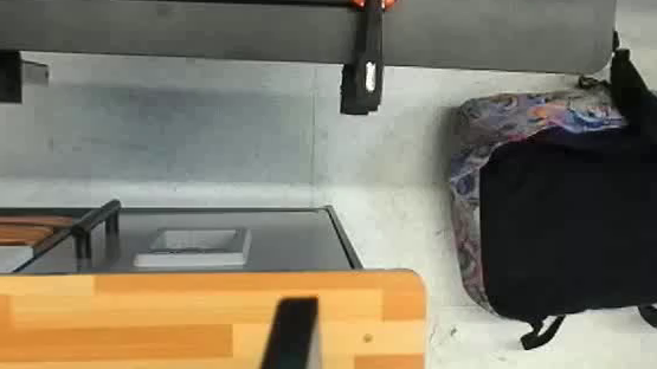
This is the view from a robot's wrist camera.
**how much deeper in the frame is point <625, 154> than point <75, 282>
Measure in millimeters. Leave out the unit.**
337

**How far does point <633, 96> lie from the point of view of this shot (millimeters)? Leave out the unit.**
1102

**Given point <145, 317> and point <440, 300>, return the one closer to the camera.**
point <145, 317>

**Estimate the camera's range to point <618, 240>. Measure in millimeters. Leave out the unit.**
1127

